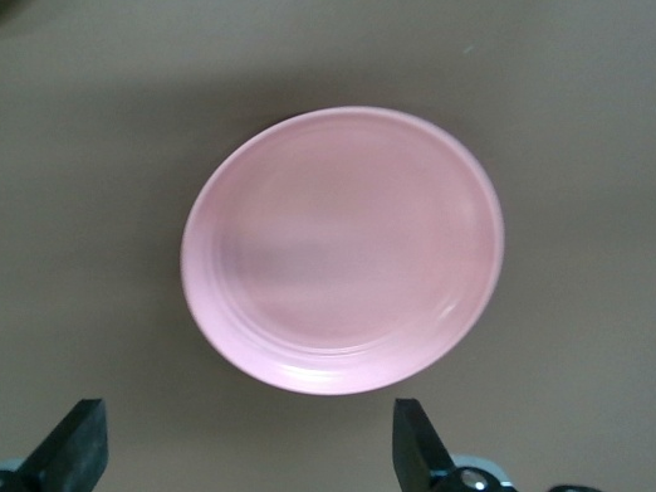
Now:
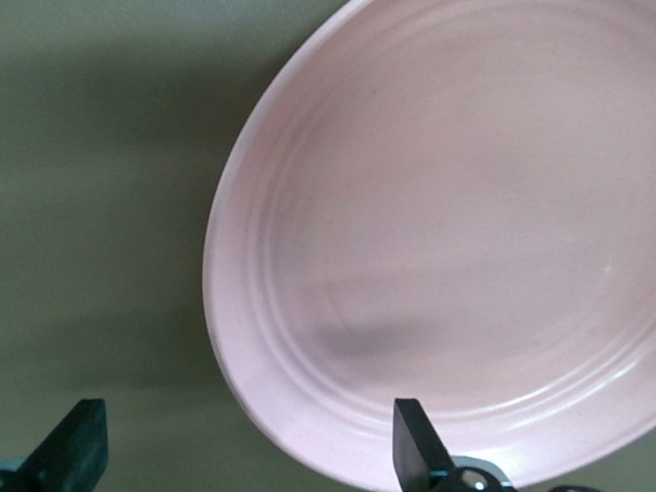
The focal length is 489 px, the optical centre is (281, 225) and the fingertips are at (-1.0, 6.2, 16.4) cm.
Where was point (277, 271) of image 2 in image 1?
[225, 267]
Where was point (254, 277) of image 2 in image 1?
[212, 270]
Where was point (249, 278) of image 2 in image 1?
[209, 270]
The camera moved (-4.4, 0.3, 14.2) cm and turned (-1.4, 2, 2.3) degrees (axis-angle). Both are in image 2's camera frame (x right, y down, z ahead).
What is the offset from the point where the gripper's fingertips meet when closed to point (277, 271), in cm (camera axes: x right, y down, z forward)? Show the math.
In image 1: (225, 267)
Lens distortion: small
With the camera's turn undone = (225, 267) rotated by (1.4, -2, -2.3) degrees = (209, 258)
Disparity in x = 209 − 277 = -68 px
Pixels from centre = 209 − 281 = -72 px
Depth = (focal length × move right − pixels from centre × move ahead) / disparity = (489 × (-4.4) − (-72) × 14.2) / (-68) = (-2151.6 − (-1022.4)) / (-68) = -1129.2 / (-68) = 16.6 cm
Right of the camera = (x − centre x) × depth / focal length = (277 − 281) × 16.6 / 489 = -0.1 cm
Down from the camera = (y − centre y) × depth / focal length = (271 − 225) × 16.6 / 489 = 1.6 cm
Offset = (right, down, depth) − fingertips = (-0.1, 1.6, 16.6) − (-1.0, 6.2, 16.4) = (0.9, -4.6, 0.2) cm
Between the fingers? no
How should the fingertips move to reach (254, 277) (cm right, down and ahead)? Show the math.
In image 1: (212, 270)
Lens distortion: small
With the camera's turn undone = (212, 270) rotated by (1.4, -2, -2.3) degrees = (196, 261)
Disparity in x = 196 − 254 = -58 px
Pixels from centre = 196 − 281 = -85 px
Depth = (focal length × move right − pixels from centre × move ahead) / disparity = (489 × (-4.4) − (-85) × 14.2) / (-58) = (-2151.6 − (-1207)) / (-58) = -944.6 / (-58) = 16.3 cm
Right of the camera = (x − centre x) × depth / focal length = (254 − 281) × 16.3 / 489 = -0.9 cm
Down from the camera = (y − centre y) × depth / focal length = (277 − 225) × 16.3 / 489 = 1.7 cm
Offset = (right, down, depth) − fingertips = (-0.9, 1.7, 16.3) − (-1.0, 6.2, 16.4) = (0.1, -4.5, -0.1) cm
Between the fingers? no
